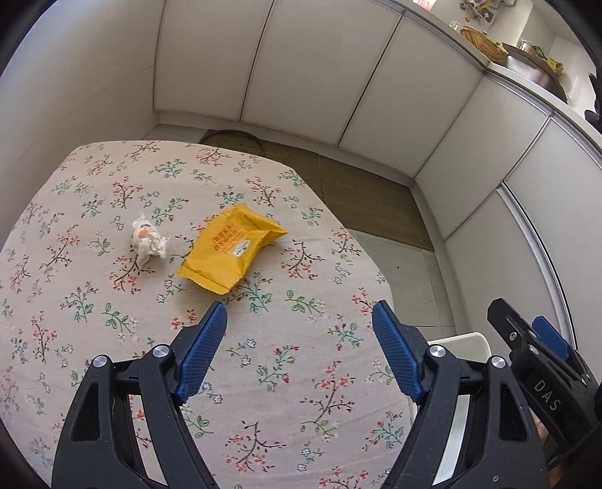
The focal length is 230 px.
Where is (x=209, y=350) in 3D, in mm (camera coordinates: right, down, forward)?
(-40, 45, 88)

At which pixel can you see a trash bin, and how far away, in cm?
[461, 340], 28.8 cm

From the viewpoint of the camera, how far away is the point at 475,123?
0.593 meters

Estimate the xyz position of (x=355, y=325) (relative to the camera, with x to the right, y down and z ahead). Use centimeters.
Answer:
(6.3, 9.1, 25.2)

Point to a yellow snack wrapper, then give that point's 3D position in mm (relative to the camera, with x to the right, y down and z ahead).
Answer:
(231,246), at (-75, 1, 245)

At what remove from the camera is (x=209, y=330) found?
0.091 metres

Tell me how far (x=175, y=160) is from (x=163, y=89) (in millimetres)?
690

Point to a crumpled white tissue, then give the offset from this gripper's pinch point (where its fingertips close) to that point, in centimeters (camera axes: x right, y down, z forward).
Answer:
(148, 241), offset (-15.5, -4.0, 6.8)

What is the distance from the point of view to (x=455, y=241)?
0.683 metres

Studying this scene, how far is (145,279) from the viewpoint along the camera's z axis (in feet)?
0.667

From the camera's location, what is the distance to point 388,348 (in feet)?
0.296

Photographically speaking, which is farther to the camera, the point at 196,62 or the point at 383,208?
the point at 383,208

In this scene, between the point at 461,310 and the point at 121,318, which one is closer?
the point at 121,318

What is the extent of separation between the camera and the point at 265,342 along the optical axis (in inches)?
8.31

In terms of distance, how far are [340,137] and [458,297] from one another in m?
0.747

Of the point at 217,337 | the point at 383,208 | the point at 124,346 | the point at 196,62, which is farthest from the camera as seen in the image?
the point at 383,208

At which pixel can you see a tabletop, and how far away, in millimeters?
(263, 361), 199 millimeters

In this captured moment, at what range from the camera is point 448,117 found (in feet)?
2.300

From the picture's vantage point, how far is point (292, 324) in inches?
9.12

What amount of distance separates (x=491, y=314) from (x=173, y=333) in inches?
10.42

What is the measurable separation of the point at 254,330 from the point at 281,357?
0.120 ft
